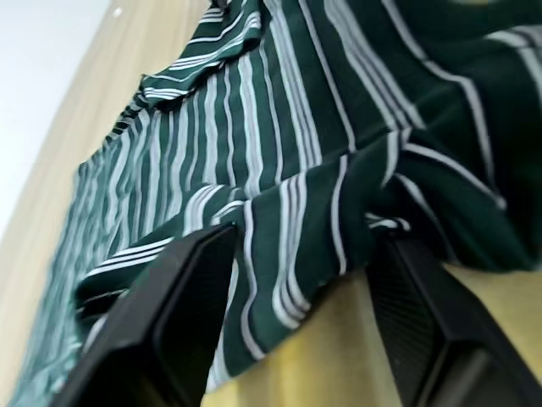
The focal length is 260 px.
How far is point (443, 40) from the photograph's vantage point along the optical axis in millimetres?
87

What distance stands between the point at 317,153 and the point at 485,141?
6.0 centimetres

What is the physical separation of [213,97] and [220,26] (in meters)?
0.081

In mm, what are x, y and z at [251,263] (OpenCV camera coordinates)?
(-10, 17, 97)

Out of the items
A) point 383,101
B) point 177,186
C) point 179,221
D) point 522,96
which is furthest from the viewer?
point 177,186

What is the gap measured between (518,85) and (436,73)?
0.086 ft

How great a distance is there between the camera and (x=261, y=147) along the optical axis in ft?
0.474

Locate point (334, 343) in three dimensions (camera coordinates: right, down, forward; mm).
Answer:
(22, 47, 96)

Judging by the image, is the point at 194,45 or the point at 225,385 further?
the point at 194,45

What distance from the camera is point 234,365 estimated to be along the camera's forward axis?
0.101 m

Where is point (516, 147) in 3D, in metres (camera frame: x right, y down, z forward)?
(0.065, -0.019, 0.069)

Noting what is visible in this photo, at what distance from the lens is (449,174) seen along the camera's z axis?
7.2 centimetres

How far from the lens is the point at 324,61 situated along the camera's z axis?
0.417 ft

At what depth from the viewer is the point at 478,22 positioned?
0.257 ft

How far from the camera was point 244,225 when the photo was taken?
0.332 ft

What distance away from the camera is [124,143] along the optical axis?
0.286m

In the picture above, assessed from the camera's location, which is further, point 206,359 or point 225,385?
point 225,385

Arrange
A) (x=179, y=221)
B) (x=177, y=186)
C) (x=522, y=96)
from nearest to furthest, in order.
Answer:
(x=522, y=96) → (x=179, y=221) → (x=177, y=186)

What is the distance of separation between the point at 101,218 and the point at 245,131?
174mm

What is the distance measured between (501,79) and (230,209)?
0.327ft

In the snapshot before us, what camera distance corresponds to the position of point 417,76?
9.3 cm

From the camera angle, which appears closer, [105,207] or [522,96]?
[522,96]

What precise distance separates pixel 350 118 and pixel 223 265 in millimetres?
82
